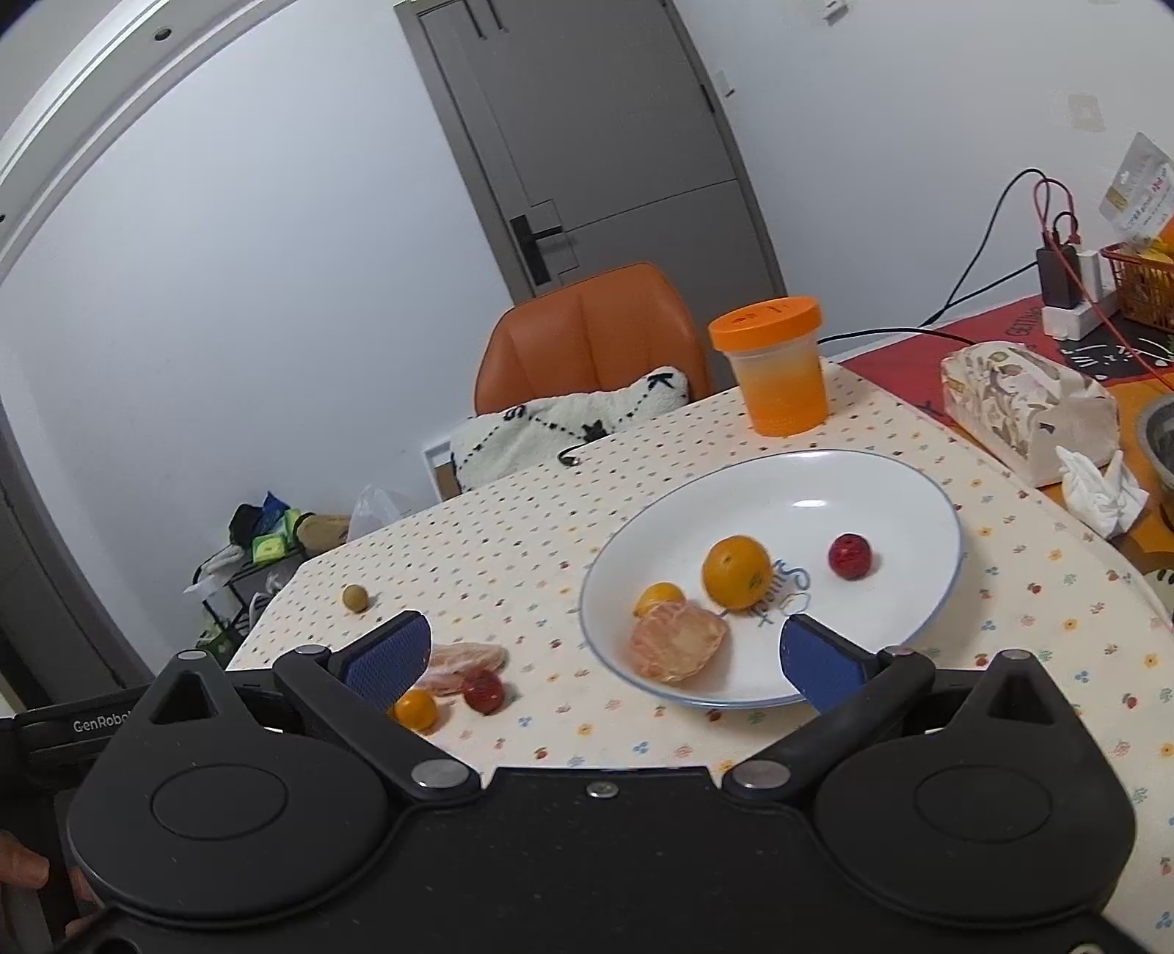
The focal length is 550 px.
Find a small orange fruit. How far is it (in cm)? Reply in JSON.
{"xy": [659, 595], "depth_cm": 29.5}
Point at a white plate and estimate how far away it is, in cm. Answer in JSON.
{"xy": [909, 485], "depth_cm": 27.6}
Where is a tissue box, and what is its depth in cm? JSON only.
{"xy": [1027, 410], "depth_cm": 25.5}
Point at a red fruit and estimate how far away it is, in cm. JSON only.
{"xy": [850, 555], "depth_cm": 26.8}
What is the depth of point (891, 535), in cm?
27.7
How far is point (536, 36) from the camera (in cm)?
134.6
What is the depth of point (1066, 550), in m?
0.213
